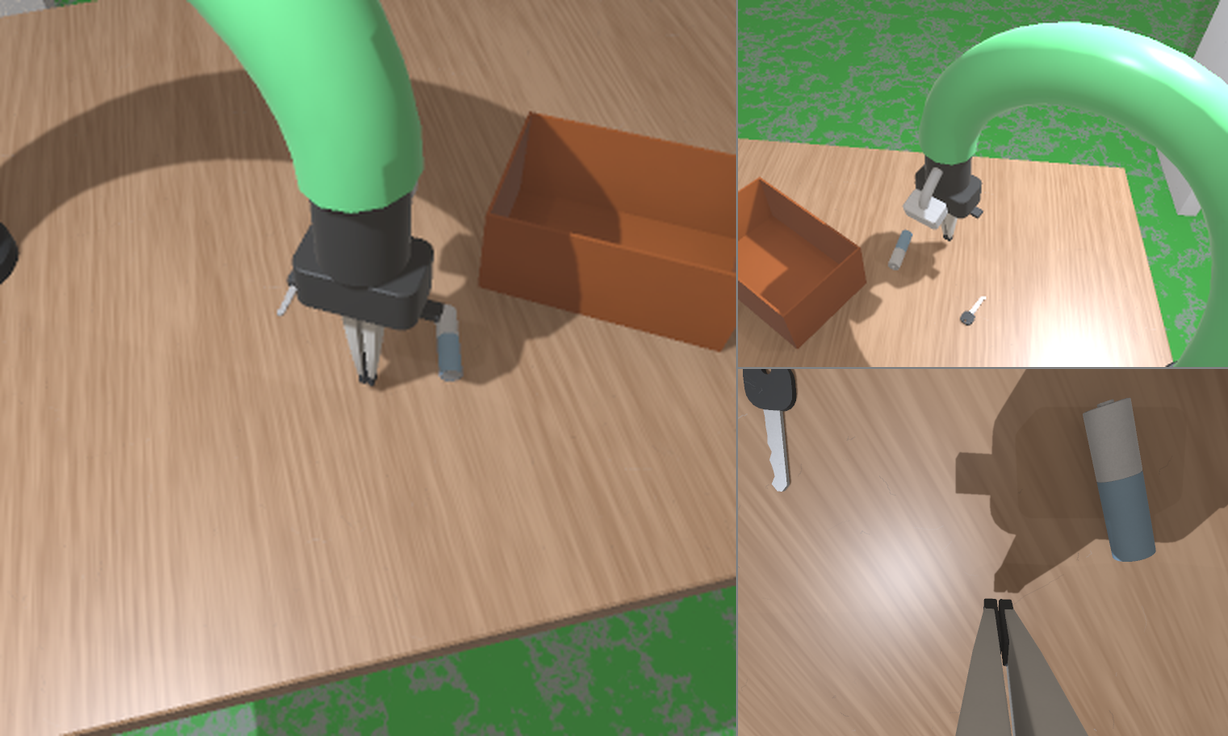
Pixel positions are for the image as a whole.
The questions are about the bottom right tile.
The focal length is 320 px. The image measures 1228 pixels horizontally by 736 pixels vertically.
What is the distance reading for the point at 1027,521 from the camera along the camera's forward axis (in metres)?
0.151

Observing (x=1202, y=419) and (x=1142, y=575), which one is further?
(x=1142, y=575)

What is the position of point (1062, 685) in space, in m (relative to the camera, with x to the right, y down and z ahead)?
(0.044, 0.074, 0.178)

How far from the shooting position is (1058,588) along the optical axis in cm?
16.1

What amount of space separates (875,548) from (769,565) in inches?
2.10

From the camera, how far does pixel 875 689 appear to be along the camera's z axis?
179 mm

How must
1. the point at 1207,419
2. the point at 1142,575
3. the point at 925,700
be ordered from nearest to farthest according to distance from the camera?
the point at 1207,419 → the point at 1142,575 → the point at 925,700

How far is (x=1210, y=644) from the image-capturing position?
0.170 m

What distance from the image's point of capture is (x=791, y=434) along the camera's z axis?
14.1 centimetres

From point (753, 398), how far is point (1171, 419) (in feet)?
0.574

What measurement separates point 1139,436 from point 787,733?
244 mm

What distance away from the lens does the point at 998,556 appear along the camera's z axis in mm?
156

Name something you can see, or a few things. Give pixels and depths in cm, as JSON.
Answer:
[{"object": "battery", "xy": [1119, 479], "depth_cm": 12.8}, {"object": "key", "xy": [773, 402], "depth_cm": 13.4}]

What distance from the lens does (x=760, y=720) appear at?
0.186 metres

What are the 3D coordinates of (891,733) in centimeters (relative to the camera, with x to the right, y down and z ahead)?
(-5.3, 10.5, 18.9)

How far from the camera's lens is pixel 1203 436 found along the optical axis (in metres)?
0.140

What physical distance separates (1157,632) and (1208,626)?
26mm

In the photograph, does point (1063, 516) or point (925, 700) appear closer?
point (1063, 516)
